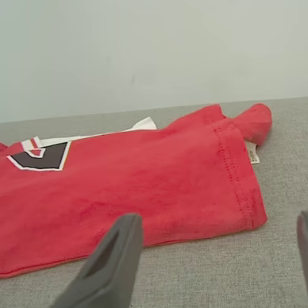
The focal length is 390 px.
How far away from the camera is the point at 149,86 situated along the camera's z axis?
704 millimetres

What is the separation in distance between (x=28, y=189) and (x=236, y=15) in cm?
47.2

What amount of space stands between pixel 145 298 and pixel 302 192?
145mm

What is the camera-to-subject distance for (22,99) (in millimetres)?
750

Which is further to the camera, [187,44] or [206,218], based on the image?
[187,44]

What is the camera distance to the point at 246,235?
254mm

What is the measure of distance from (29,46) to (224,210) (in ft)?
1.826

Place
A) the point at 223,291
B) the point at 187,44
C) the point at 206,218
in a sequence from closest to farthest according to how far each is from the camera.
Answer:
the point at 223,291 → the point at 206,218 → the point at 187,44

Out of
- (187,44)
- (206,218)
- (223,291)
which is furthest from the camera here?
(187,44)

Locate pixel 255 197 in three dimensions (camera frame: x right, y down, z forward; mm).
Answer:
(68, 28, 253)

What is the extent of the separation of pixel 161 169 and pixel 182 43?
42.7cm

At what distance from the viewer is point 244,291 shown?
8.49 inches

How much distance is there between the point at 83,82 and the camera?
721mm

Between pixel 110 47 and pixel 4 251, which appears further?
pixel 110 47

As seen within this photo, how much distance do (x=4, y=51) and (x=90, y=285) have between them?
701 mm

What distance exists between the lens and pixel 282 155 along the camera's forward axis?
0.338 meters

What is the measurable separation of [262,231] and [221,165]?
0.184 ft

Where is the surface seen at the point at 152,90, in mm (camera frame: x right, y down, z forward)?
(2, -108, 707)

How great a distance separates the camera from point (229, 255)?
0.790 ft

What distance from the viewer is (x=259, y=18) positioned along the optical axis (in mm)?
630

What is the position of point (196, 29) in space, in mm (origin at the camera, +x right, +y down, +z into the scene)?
(71, -198, 653)

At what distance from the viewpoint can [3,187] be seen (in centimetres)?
31.9

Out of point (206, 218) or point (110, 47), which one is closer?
point (206, 218)
